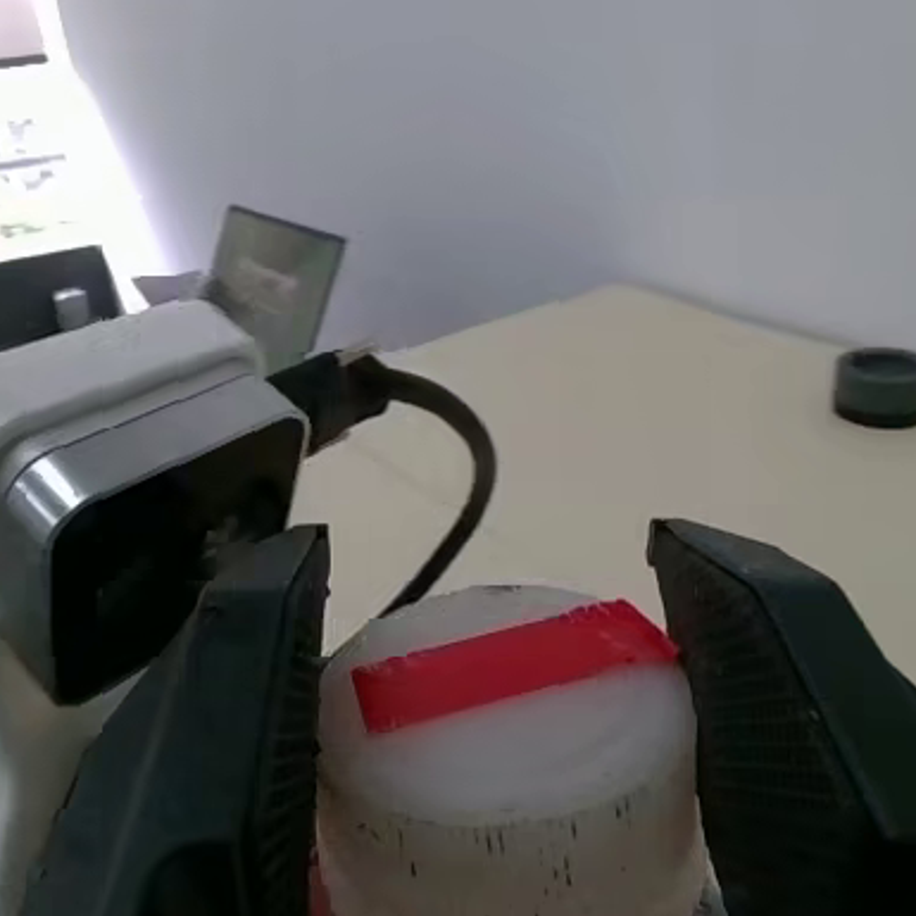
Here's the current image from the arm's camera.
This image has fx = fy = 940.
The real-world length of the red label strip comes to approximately 3 cm.
